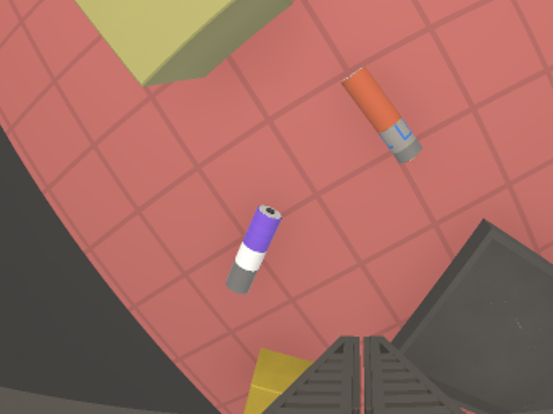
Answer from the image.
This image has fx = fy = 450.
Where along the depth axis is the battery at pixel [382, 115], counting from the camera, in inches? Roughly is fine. 8 inches
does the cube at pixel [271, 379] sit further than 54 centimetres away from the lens no
